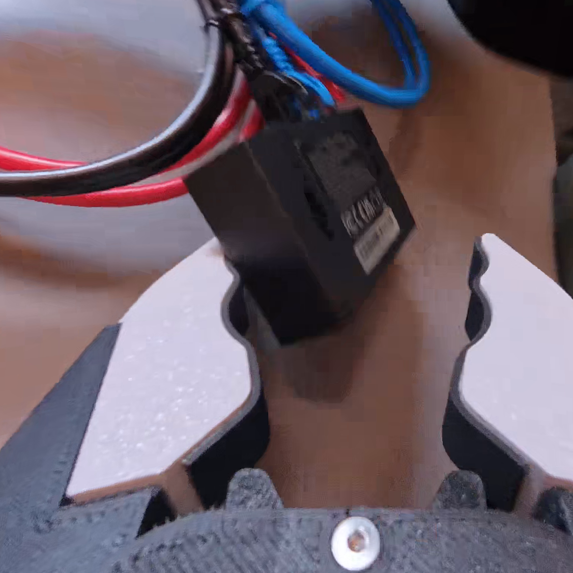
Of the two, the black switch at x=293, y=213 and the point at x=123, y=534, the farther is the black switch at x=293, y=213.
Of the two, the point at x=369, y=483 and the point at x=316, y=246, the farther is the point at x=369, y=483.
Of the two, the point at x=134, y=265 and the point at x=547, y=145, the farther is the point at x=547, y=145.
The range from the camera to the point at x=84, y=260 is 5.7 inches.
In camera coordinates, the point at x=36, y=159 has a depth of 4.9 inches.
